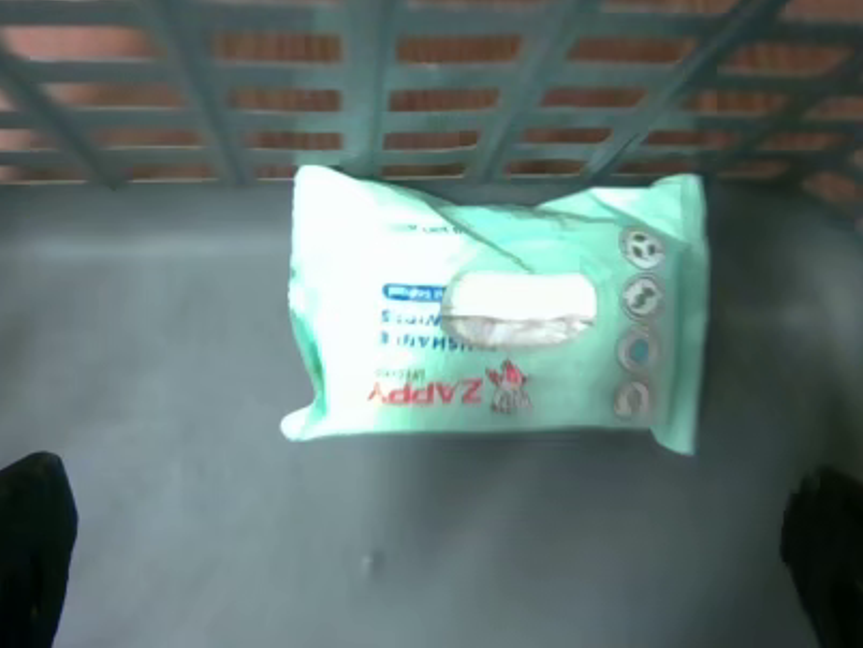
How far apart are the jaw tips and the wipes pack seen at x=496, y=314 in centimetres? Roughly is fine. Just the number. 11
